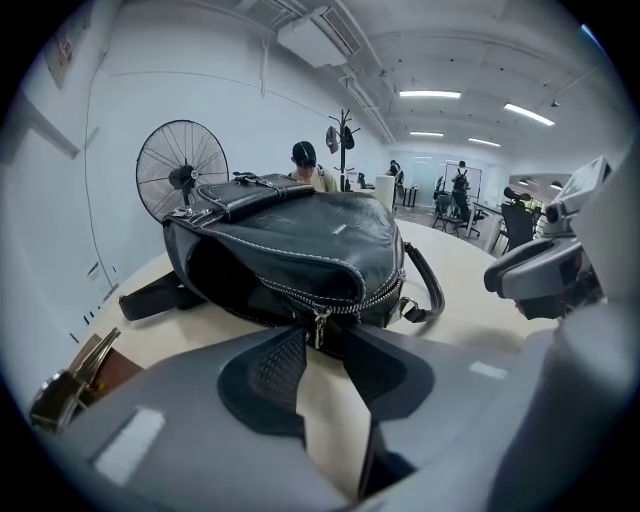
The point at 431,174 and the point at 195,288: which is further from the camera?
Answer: the point at 431,174
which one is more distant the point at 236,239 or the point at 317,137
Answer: the point at 317,137
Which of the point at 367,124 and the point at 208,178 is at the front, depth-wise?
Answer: the point at 208,178
